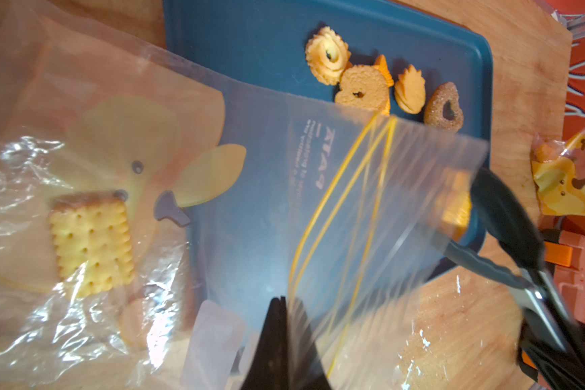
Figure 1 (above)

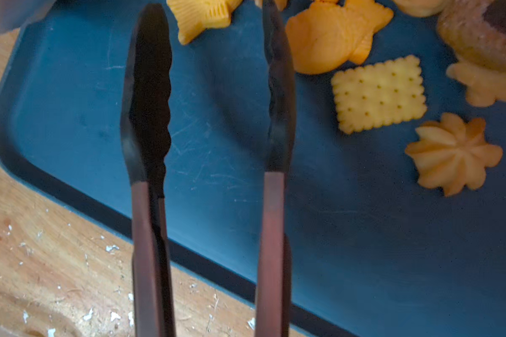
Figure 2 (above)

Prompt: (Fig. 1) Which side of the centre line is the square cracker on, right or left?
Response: left

